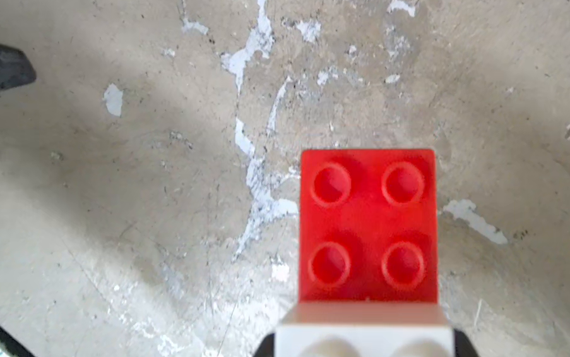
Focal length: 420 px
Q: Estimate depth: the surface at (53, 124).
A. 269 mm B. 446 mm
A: A.
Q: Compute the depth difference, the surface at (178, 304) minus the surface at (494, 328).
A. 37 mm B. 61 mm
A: A.
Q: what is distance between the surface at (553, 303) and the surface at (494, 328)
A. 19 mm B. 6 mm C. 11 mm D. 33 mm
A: D.
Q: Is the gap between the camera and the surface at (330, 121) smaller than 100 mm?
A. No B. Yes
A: A.
